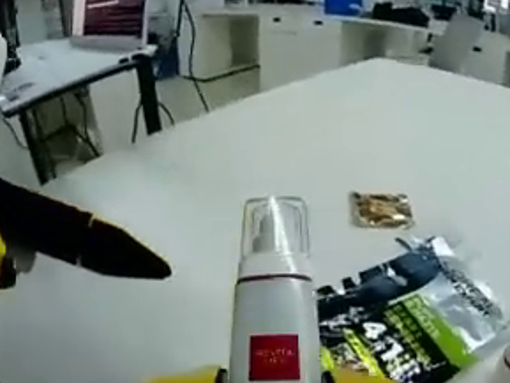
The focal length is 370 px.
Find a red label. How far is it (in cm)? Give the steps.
Pixel: (274, 355)
Opposite edges: (249, 357), (299, 357)
Size in the image = 299 − 249 = 50 px
Physical size ≈ 1.5 cm
Depth = focal length × physical size / size in the image = 370 × 1.5 / 50 = 11.1 cm
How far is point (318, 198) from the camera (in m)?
0.407
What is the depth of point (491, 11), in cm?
395.3
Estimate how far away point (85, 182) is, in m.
0.453
